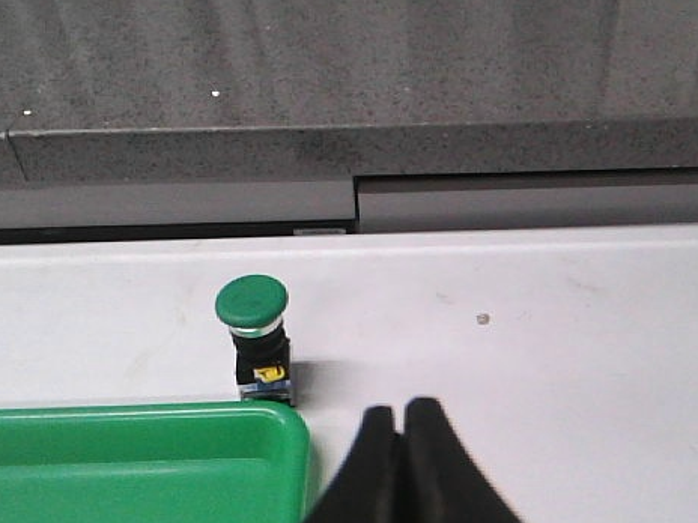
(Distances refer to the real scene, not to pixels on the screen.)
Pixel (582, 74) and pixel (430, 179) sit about 13.3 centimetres from each other.
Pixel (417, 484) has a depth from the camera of 8.8 centimetres.
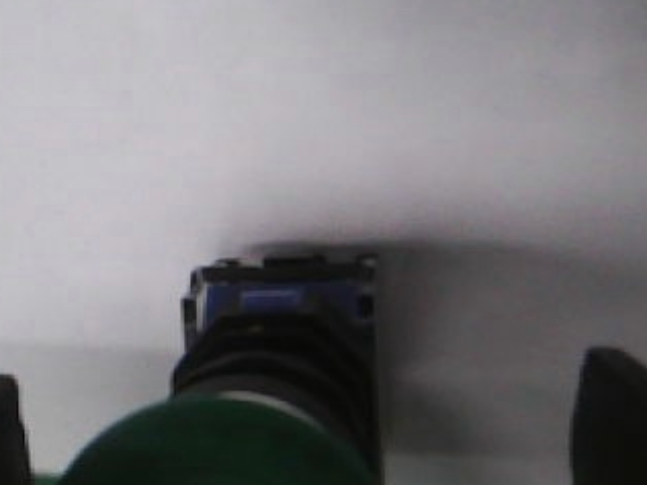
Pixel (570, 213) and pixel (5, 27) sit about 10.5 centimetres from each other.
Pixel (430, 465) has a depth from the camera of 18.5 centimetres.
